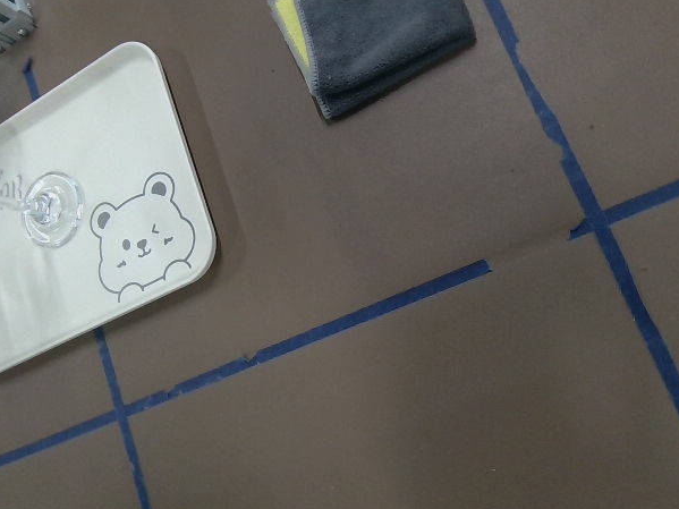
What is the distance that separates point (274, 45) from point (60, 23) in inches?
9.40

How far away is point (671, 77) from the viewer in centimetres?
32.2

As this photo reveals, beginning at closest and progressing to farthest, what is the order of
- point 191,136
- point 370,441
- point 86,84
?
point 370,441, point 191,136, point 86,84

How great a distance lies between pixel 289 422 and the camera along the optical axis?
38.9 cm

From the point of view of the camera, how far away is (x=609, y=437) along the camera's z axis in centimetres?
31.7

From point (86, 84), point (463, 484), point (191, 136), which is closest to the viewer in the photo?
point (463, 484)

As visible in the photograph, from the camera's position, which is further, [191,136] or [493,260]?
[191,136]

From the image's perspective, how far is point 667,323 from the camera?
312 millimetres

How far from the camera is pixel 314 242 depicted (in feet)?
1.293

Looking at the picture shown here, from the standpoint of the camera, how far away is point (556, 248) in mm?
336

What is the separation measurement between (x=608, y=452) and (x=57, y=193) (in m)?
0.487

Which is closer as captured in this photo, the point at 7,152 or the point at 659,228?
the point at 659,228

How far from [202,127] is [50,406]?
0.928 feet

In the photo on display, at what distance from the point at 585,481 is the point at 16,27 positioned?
0.611m

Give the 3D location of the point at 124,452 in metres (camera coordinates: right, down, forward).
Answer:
(-0.179, 0.165, 0.437)

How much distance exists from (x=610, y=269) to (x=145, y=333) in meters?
0.355

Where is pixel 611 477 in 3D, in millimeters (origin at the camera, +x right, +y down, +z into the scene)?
(164, 135, 314)

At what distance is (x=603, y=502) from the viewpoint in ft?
1.032

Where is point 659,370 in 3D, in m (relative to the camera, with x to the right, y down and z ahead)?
(0.191, 0.069, 0.311)

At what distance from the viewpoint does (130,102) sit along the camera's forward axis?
46.5cm

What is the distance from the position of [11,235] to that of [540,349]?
0.478 metres

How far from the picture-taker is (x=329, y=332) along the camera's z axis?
0.384 metres

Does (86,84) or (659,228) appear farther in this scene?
(86,84)
